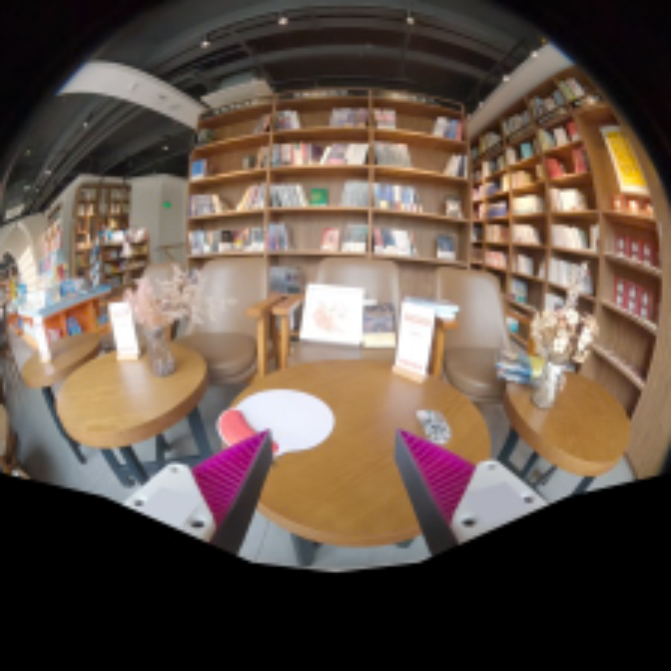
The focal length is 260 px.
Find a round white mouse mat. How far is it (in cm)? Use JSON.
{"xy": [286, 417], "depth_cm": 56.0}
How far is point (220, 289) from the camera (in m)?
1.392
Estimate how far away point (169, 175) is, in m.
4.354
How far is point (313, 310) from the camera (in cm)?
131.8
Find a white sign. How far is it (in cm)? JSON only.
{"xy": [334, 313], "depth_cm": 131.5}
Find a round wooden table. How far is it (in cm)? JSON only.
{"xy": [354, 474], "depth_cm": 41.6}
